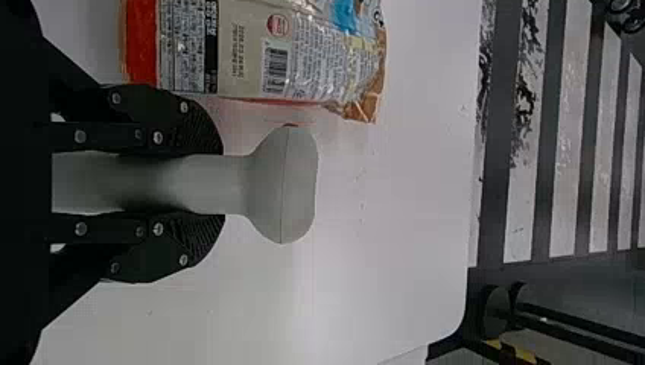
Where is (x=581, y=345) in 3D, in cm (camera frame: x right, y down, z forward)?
(126.2, 82.0, 162.8)

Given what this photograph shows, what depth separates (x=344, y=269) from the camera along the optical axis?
0.345 metres

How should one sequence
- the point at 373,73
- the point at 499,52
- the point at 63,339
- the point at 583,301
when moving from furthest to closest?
the point at 583,301 > the point at 499,52 > the point at 373,73 > the point at 63,339

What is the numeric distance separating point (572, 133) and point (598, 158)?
2.365 feet

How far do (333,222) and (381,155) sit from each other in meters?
0.096

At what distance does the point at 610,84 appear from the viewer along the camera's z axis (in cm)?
334.0

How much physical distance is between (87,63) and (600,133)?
13.489ft

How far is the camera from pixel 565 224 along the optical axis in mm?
2707

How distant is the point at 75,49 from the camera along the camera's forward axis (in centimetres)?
20.8

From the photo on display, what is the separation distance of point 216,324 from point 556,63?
3084 millimetres

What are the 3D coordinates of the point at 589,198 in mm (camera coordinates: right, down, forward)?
(2432, 162, 3042)

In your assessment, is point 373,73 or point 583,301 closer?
point 373,73

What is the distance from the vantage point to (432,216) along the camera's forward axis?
0.429m

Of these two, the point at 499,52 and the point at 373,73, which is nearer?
the point at 373,73

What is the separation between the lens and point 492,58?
6.403 feet

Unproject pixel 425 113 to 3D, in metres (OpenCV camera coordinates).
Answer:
(0.123, -0.086, 0.416)

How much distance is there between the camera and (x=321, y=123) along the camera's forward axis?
322mm

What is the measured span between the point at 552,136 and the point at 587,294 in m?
1.707

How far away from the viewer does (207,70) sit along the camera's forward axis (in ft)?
0.695

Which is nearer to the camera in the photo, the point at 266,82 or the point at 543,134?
the point at 266,82

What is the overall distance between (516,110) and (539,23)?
722 mm

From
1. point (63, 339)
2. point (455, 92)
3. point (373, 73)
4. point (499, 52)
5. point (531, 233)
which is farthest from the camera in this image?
point (531, 233)

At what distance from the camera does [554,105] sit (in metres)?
2.513
